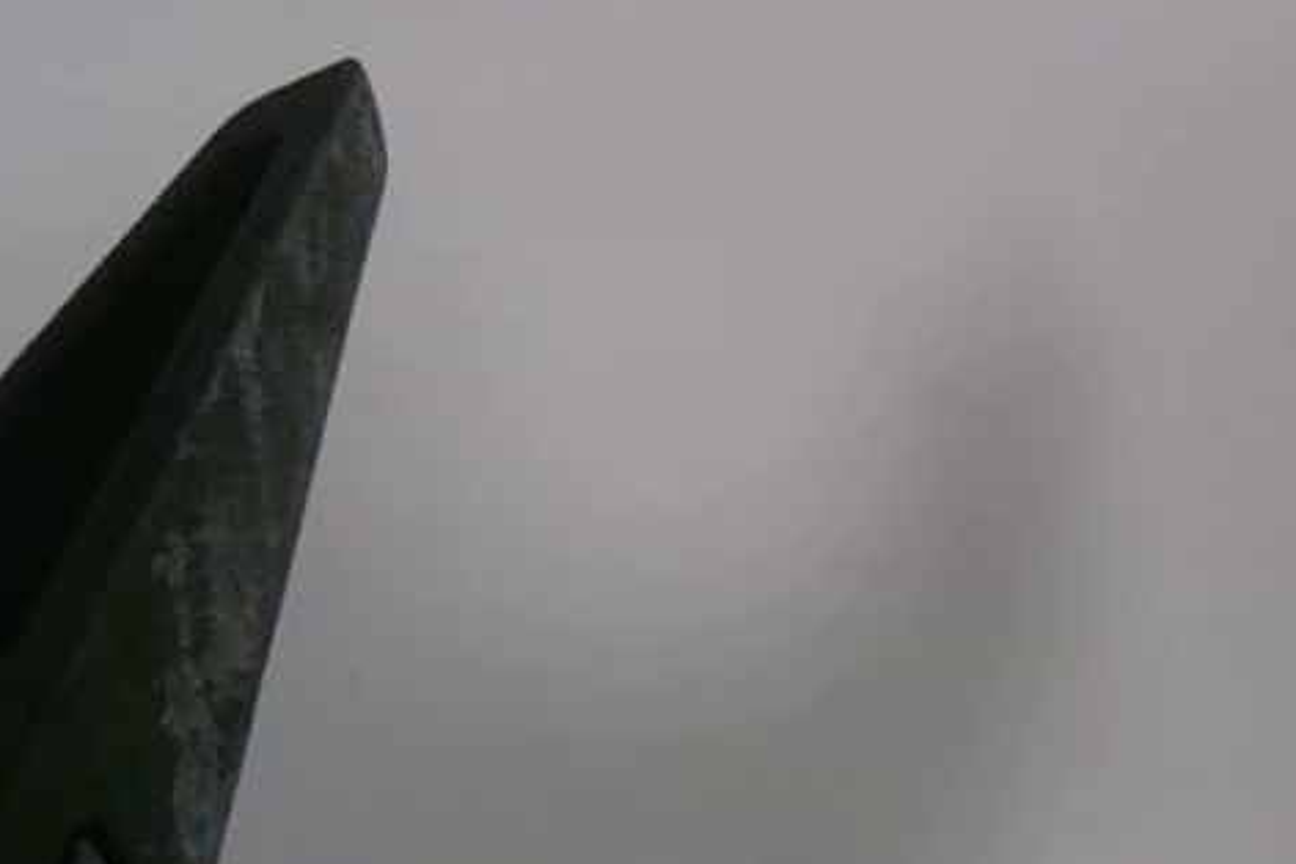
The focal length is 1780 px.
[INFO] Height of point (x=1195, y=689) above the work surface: 0.00 meters.
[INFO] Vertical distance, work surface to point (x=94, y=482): 0.16 meters.
